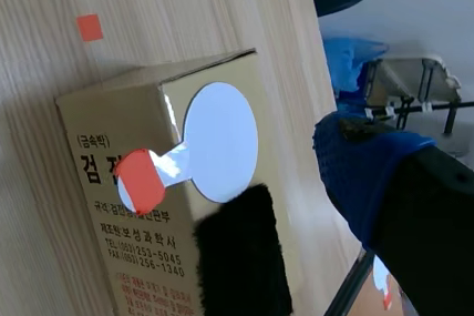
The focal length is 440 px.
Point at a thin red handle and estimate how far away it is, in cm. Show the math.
Pixel: (136, 177)
Opposite edges: (133, 151), (149, 211)
Apparent size = sqrt((149 - 133)^2 + (211 - 151)^2) = 62 px
Actual size: about 3.0 cm
Distance from the camera = focal length * actual size / apparent size = 440 * 3.0 / 62 = 21.3 cm
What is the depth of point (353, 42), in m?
1.874
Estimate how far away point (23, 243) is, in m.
0.272
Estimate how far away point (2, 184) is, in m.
0.265
